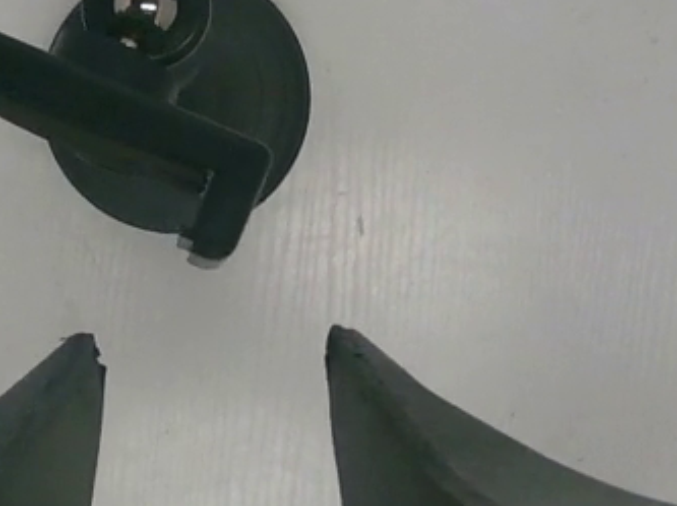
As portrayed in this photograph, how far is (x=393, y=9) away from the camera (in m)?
0.347

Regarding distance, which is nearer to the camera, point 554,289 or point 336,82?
point 336,82

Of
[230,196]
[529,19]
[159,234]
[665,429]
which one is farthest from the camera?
[665,429]

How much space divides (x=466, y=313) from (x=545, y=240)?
4.7 cm

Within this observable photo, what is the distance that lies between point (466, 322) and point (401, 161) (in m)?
0.076

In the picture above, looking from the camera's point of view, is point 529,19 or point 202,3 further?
point 529,19

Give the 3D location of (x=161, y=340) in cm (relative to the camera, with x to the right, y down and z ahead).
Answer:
(-7.7, 3.8, 33.8)

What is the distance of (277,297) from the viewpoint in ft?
1.135

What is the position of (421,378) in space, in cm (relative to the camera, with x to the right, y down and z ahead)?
(3.6, 5.6, 36.0)

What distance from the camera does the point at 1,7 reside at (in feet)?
1.041

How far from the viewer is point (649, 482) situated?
38.1 cm

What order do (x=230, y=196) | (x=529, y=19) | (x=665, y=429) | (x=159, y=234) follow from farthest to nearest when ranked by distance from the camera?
(x=665, y=429) → (x=529, y=19) → (x=159, y=234) → (x=230, y=196)

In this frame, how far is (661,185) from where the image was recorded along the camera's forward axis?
1.224ft

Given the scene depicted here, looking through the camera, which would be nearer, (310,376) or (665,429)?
(310,376)

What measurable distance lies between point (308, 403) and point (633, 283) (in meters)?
0.154

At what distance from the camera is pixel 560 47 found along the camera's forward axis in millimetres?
361

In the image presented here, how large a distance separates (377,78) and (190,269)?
11.5 cm

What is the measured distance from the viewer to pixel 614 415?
14.82 inches

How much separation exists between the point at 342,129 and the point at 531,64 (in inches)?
3.44

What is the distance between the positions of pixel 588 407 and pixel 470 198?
0.109m

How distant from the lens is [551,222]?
1.199ft

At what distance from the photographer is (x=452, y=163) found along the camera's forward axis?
356 mm

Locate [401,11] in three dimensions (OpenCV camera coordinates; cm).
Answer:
(2.6, -10.4, 34.8)
